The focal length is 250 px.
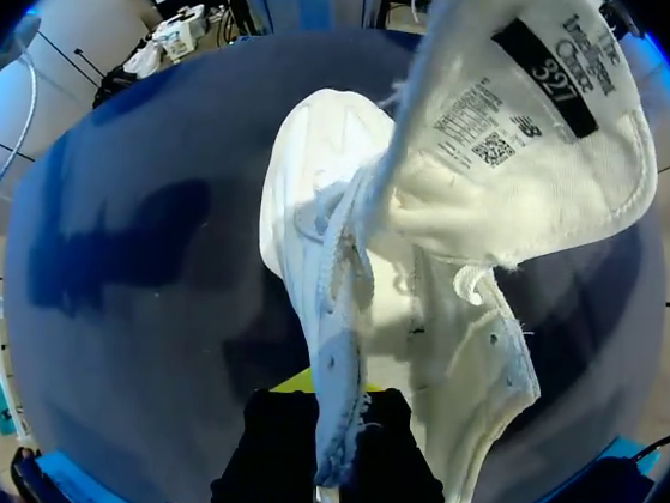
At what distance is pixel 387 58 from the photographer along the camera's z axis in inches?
8.34

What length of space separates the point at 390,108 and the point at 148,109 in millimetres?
282

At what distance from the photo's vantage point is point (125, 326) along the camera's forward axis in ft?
0.571

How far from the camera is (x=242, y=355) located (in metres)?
0.170

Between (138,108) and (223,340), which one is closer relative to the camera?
(223,340)

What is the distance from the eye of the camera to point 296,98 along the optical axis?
203 mm

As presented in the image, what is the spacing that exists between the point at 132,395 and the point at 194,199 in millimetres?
209

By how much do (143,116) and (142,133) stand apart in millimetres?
32

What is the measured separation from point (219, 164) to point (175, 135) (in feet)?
0.253

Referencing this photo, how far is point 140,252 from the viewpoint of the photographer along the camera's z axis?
184 mm

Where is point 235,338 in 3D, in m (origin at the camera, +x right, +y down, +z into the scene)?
(-0.075, 0.065, 0.172)

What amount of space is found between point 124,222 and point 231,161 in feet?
0.437

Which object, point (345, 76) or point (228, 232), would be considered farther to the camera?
point (345, 76)

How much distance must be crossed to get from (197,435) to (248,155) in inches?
10.00

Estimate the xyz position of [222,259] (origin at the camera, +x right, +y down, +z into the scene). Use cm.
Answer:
(-8.6, 0.5, 18.2)

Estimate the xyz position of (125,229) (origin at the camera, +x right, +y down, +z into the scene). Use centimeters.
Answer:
(-20.9, -2.7, 18.9)

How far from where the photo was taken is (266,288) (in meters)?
0.177

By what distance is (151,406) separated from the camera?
16.1 centimetres

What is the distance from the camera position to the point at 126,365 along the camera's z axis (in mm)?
168

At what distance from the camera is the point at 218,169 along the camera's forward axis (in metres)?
0.194

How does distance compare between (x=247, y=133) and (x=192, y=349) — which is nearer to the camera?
(x=192, y=349)
